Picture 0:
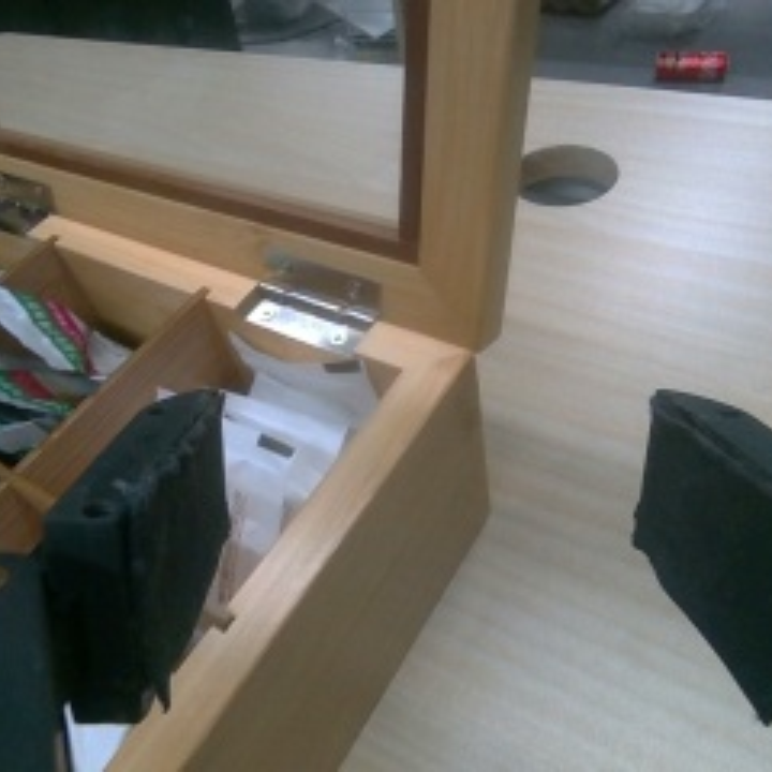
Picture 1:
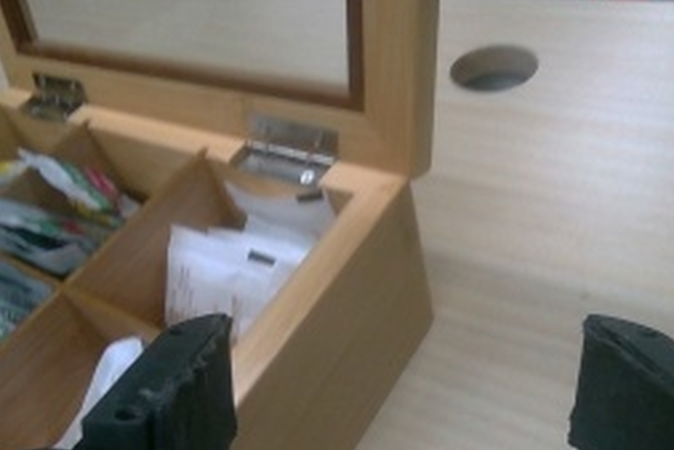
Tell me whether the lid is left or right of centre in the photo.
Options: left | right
left

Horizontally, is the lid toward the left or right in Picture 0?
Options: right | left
left

